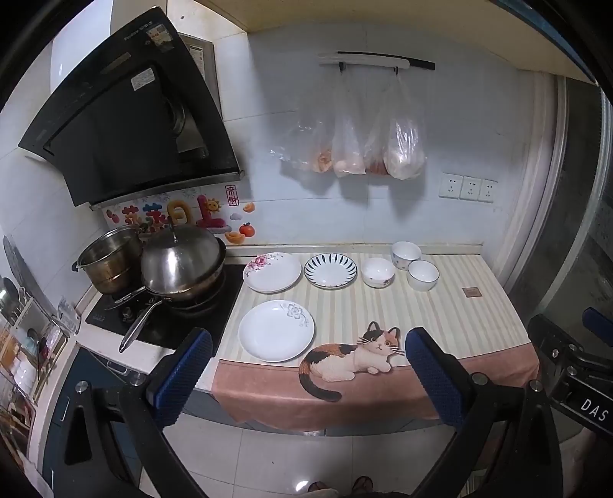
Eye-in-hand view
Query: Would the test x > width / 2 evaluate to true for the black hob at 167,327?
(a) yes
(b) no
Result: b
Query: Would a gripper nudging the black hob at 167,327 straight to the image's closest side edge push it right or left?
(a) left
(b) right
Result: a
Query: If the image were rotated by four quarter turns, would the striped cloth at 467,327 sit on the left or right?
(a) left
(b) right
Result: b
